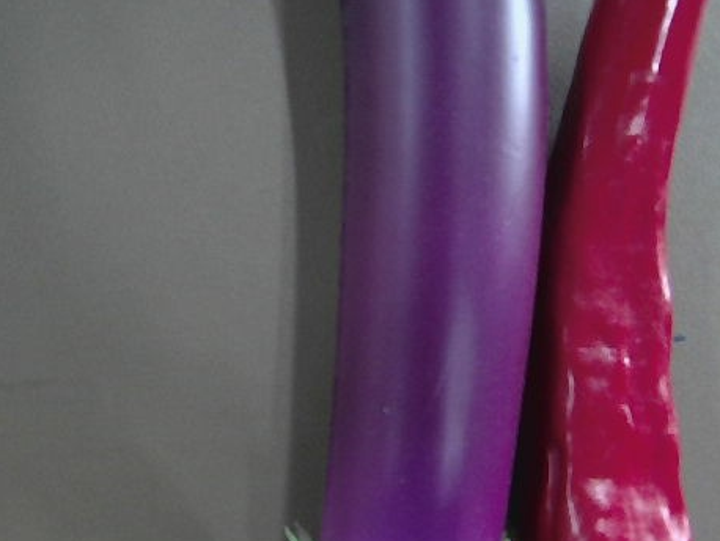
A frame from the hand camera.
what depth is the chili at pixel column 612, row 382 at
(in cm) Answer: 14.9cm
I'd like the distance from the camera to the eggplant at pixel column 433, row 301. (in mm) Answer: 140mm
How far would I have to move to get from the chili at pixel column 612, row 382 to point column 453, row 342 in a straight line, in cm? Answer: 3.5cm
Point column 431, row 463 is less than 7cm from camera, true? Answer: No
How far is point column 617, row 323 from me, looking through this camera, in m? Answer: 0.151m
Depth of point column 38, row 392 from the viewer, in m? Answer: 0.164m
